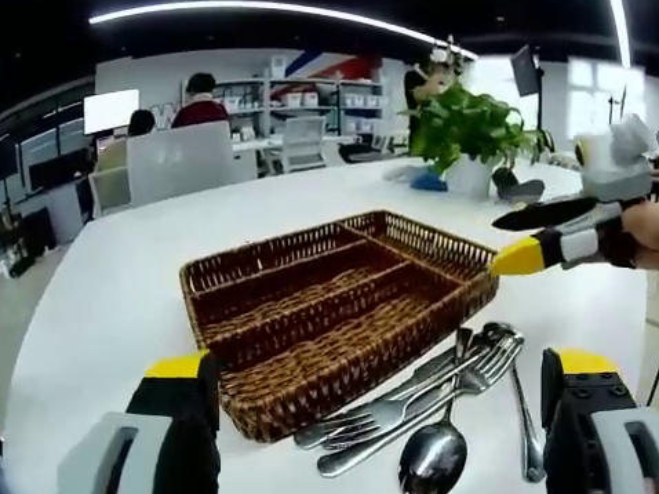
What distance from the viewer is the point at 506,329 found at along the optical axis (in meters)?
0.270

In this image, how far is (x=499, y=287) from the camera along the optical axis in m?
0.350

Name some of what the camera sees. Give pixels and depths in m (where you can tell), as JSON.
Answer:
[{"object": "wicker cutlery tray", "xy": [334, 308], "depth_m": 0.296}, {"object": "white bench", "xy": [106, 293]}, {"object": "potted plant", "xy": [468, 133], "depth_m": 0.619}]

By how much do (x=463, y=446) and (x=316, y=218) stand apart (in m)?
0.545

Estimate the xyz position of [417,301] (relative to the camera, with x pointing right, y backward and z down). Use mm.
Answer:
(103, -334, 66)

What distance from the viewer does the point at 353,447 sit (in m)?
0.178

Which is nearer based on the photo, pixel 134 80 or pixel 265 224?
pixel 265 224

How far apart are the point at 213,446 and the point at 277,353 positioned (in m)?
0.201

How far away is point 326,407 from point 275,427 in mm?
45

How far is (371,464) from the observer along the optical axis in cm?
16.4

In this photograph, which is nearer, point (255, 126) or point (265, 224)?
point (265, 224)

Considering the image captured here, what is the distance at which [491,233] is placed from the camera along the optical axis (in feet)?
1.702

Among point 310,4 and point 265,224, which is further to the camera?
point 310,4

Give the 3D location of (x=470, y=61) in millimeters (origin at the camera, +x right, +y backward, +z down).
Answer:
(2320, -3780, -3148)

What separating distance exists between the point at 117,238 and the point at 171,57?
4107 millimetres

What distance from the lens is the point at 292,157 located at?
2496 millimetres

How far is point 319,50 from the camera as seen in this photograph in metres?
3.955

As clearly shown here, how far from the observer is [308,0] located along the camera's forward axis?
267.9cm
